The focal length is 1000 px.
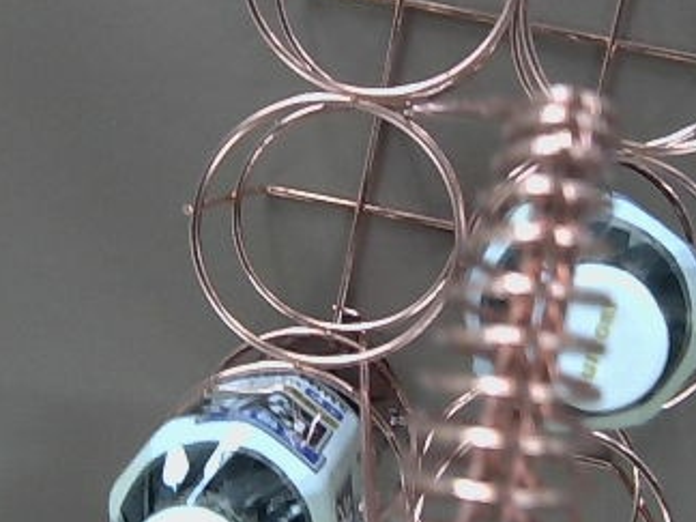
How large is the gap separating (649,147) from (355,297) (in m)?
0.136

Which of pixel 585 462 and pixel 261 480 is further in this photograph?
pixel 585 462

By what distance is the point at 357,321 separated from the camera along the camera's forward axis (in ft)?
1.397

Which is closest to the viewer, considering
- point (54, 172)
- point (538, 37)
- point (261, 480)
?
point (261, 480)

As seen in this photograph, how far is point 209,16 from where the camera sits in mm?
417

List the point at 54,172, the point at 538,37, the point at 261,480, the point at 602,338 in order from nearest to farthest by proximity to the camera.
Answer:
the point at 602,338 → the point at 261,480 → the point at 538,37 → the point at 54,172

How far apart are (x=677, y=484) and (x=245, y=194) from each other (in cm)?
22.1

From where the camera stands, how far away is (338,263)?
425 mm

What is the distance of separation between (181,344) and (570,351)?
22.7 centimetres

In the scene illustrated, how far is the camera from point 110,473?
448 mm

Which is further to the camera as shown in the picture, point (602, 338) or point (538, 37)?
point (538, 37)

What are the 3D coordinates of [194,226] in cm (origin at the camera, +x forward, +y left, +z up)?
(42.7, 6.5, 1.5)

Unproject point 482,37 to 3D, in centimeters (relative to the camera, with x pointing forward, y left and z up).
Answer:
(40.6, -5.5, 9.1)

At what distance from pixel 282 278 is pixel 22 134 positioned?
0.415ft

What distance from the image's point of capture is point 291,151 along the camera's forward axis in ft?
1.381

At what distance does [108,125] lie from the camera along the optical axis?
0.428 metres

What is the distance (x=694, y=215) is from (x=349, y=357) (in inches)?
6.04

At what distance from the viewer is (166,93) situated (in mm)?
423

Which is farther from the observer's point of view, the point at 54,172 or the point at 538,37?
the point at 54,172

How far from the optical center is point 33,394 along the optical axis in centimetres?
44.7

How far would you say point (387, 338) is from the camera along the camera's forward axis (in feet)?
1.393

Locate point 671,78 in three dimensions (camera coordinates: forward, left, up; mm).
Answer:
(399, -131, 74)

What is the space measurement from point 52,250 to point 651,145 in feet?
0.838
